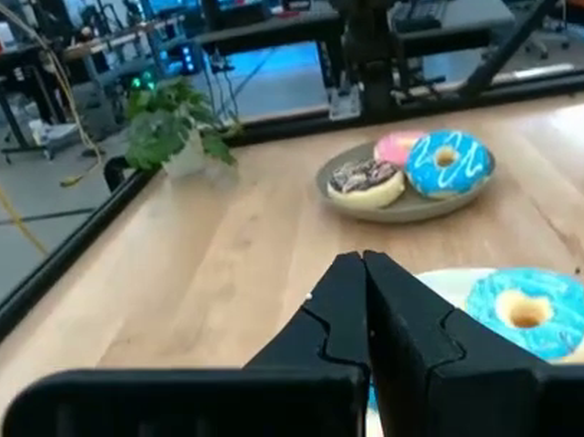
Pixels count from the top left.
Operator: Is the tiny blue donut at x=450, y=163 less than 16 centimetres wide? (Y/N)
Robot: Y
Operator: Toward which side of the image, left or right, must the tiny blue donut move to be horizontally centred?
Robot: left
